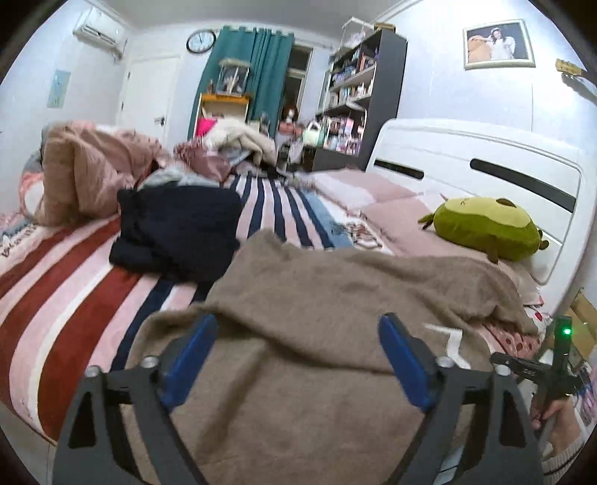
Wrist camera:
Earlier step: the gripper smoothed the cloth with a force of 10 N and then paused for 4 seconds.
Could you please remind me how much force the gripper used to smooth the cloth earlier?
The gripper used a force of 10 N.
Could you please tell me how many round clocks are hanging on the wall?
There is one round clock on the wall.
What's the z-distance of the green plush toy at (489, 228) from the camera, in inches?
17.4
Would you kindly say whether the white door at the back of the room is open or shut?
The white door is shut.
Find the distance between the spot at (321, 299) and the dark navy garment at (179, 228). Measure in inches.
10.7
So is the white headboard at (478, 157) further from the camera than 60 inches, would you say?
no
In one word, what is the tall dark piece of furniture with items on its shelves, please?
Bookcase
